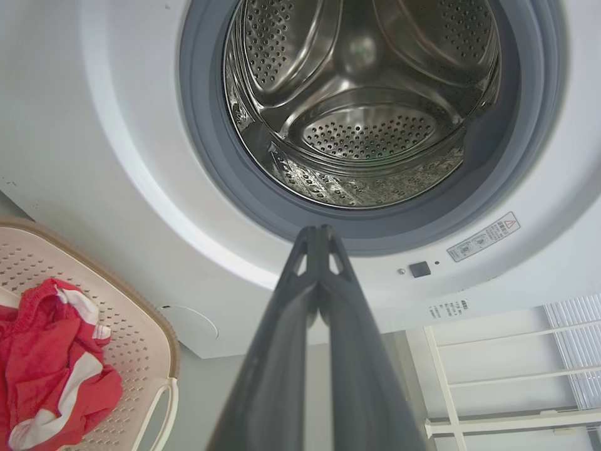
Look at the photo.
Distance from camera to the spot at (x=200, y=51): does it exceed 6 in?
Yes
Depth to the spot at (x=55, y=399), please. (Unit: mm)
330 mm
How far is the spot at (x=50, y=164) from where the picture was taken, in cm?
36.9 cm
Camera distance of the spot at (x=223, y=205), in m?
0.382 m
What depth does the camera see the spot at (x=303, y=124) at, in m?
0.700 m
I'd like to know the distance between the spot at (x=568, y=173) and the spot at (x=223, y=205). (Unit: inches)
14.5 in
